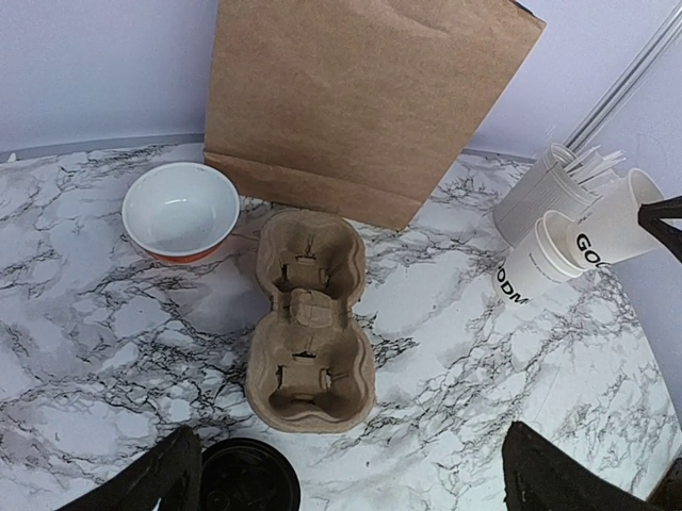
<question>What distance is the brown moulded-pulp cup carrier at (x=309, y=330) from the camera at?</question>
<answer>30.7 cm</answer>
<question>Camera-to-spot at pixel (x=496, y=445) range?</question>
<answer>34.6 cm</answer>
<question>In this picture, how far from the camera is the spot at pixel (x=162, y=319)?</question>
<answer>31.1 cm</answer>
